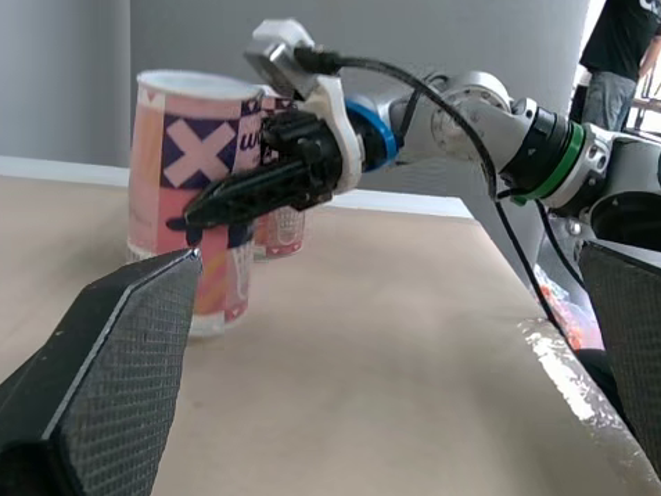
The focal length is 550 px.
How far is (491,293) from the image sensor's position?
1.567ft

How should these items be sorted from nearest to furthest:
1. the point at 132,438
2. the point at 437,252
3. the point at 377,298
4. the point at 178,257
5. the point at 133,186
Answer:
the point at 132,438 → the point at 178,257 → the point at 133,186 → the point at 377,298 → the point at 437,252

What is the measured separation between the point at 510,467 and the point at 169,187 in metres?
0.24

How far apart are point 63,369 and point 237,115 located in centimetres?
27.0

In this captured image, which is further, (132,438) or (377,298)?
(377,298)

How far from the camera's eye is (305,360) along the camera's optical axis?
1.181ft

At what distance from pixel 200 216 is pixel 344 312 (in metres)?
0.15

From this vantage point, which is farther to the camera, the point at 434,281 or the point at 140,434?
the point at 434,281

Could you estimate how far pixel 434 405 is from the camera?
1.070ft

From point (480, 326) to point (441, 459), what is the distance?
0.503 ft

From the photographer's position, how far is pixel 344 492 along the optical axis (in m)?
0.26

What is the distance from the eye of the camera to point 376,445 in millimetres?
291

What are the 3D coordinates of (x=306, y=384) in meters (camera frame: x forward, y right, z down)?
(0.337, -0.014, 0.083)

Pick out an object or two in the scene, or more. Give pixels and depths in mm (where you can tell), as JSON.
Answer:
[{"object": "held tube", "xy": [193, 197], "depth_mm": 328}, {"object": "person", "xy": [628, 2]}]

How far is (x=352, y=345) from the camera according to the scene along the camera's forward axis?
1.249ft

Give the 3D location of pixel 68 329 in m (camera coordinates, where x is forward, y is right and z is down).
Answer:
(0.071, -0.033, 0.010)

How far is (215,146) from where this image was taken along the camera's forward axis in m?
0.32

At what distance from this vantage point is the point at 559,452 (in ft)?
0.96
